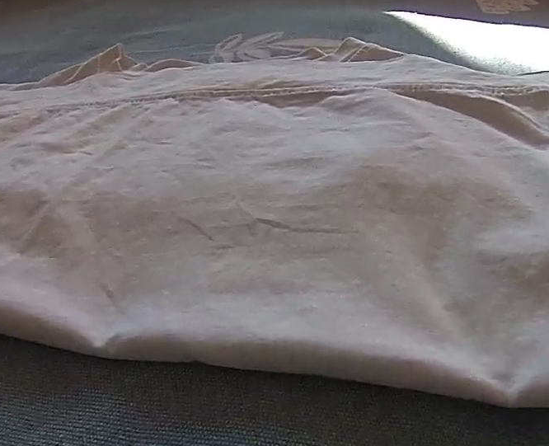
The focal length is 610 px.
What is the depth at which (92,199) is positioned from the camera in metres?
0.259

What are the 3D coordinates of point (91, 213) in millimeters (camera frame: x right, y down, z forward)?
(-76, -6, 251)

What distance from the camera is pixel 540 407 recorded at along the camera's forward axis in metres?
0.151

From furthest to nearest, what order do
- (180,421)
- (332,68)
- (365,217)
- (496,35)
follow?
(496,35), (332,68), (365,217), (180,421)

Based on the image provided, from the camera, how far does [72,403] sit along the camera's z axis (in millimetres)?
166

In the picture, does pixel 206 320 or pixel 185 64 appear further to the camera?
pixel 185 64

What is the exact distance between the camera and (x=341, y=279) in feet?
0.647

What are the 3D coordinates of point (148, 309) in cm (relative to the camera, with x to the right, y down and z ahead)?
(-4.1, 2.7, 19.5)

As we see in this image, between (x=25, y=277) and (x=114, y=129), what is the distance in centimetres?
13.2

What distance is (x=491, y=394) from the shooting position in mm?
153

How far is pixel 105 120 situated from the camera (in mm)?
339

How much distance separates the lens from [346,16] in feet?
1.672

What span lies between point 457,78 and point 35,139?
0.791ft

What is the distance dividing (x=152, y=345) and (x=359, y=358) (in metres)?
0.062

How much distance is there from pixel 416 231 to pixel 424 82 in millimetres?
151

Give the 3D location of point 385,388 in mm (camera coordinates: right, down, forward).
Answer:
(30, 45, 162)

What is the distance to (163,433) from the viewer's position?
0.155 m

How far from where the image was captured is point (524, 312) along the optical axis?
0.179m

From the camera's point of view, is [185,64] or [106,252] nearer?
[106,252]

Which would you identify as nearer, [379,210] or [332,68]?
[379,210]

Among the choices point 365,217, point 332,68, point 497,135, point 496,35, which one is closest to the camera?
point 365,217

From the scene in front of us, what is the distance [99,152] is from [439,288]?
7.53 inches

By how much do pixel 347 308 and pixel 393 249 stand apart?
35mm
